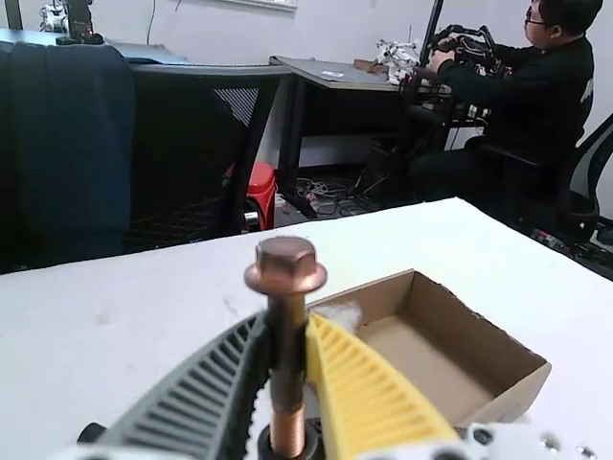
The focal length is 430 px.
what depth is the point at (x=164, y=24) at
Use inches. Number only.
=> 80.1
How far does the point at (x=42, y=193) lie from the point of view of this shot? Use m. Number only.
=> 0.586
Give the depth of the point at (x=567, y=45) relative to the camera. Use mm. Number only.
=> 1468
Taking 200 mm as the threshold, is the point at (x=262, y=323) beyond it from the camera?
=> no
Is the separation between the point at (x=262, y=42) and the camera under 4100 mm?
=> yes
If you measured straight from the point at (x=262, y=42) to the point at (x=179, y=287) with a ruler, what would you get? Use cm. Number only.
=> 208.5
